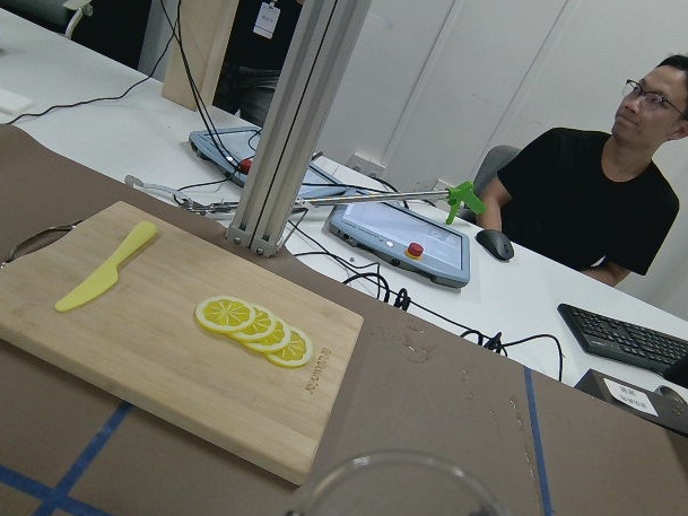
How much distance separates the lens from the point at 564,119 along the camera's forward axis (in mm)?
2337

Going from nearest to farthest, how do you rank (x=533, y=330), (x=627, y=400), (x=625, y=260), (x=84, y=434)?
1. (x=84, y=434)
2. (x=627, y=400)
3. (x=533, y=330)
4. (x=625, y=260)

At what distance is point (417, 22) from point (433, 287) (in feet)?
5.50

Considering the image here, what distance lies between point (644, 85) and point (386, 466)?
133.1cm

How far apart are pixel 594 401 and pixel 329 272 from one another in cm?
44.9

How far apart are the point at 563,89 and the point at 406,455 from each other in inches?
86.68

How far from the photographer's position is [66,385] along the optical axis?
42.6 cm

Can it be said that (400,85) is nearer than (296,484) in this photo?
No

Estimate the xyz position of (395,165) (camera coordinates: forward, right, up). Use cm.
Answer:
(258.4, 25.7, 45.9)

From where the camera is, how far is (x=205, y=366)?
473 millimetres

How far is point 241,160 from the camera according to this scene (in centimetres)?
106.0

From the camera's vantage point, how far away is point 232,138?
114.5 cm

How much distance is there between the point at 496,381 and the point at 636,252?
3.593ft

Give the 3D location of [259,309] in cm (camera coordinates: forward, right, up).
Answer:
(55.1, -8.9, -5.5)

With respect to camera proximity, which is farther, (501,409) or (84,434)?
(501,409)

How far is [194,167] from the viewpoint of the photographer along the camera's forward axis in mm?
1032

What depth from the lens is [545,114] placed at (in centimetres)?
234.5

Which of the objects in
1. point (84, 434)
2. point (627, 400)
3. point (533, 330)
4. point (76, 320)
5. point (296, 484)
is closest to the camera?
point (84, 434)

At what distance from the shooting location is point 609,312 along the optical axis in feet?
4.00

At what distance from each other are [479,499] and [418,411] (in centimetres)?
10.3

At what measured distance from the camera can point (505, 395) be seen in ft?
2.08

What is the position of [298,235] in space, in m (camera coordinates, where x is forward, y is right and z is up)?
(0.971, -0.084, 0.042)
